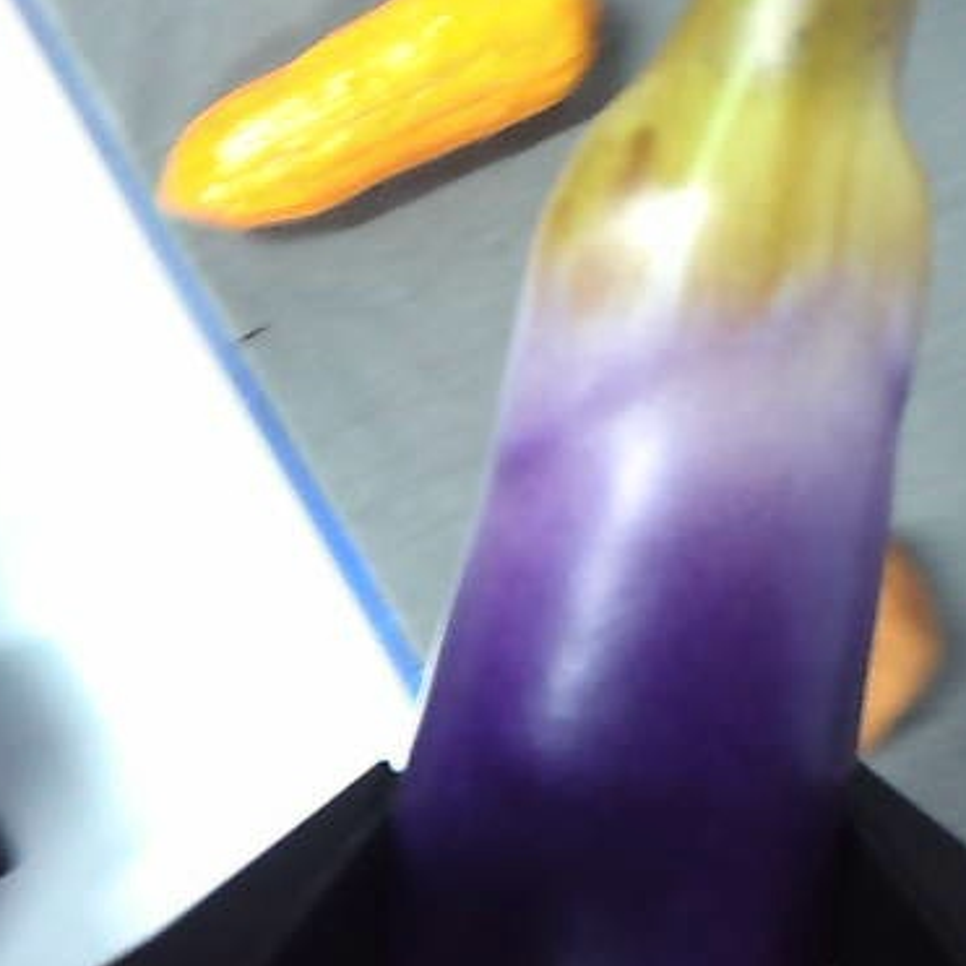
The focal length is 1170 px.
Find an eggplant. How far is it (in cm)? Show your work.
Position in the image: (665, 647)
Endpoints: (486, 495), (884, 544)
Span in the image = √((884 - 486)² + (544 - 495)²) = 401 px
Physical span ≈ 3.5 cm
Depth = focal length × physical span / span in the image = 1170 × 3.5 / 401 = 10.2 cm
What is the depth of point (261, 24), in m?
0.382
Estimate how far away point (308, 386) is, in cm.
37.2
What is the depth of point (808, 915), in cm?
9.8
